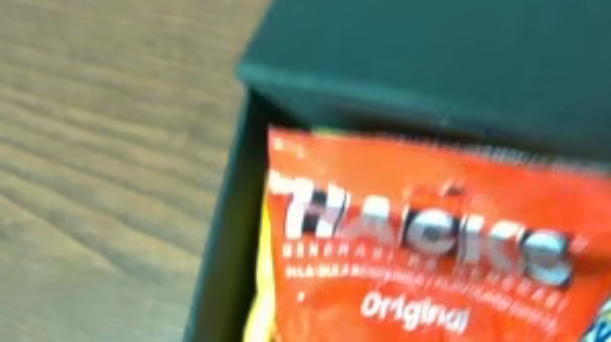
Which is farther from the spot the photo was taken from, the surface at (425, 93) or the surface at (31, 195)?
The surface at (31, 195) is the farther one.

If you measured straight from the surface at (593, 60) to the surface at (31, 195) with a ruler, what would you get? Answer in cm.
Around 26.0 cm, point to point.

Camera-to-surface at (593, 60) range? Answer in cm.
It's 19.6 cm away.

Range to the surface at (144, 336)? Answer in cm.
About 30.0 cm from the camera.

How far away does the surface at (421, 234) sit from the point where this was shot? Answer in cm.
About 19.8 cm from the camera.

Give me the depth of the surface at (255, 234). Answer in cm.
Its depth is about 22.7 cm.

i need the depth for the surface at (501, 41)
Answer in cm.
It's about 20.6 cm away.

